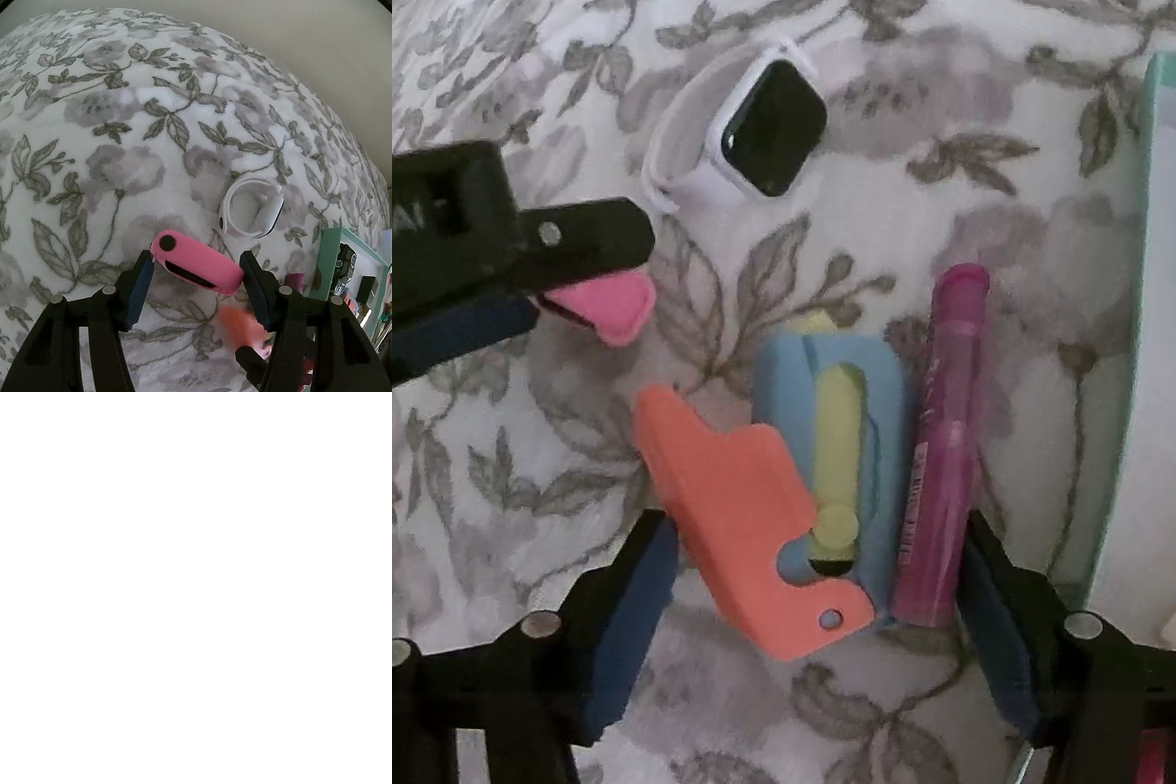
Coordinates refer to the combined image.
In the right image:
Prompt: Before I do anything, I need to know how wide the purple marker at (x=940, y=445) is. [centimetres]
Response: The purple marker at (x=940, y=445): about 1.3 centimetres.

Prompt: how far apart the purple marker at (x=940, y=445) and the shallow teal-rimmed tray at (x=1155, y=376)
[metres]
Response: Around 0.060 metres, point to point.

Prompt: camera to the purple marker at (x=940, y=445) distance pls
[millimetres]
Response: Its depth is about 104 millimetres.

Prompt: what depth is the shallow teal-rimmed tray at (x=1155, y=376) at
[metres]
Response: Looks like 0.111 metres.

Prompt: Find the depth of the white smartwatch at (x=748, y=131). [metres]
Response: Roughly 0.135 metres from the viewpoint.

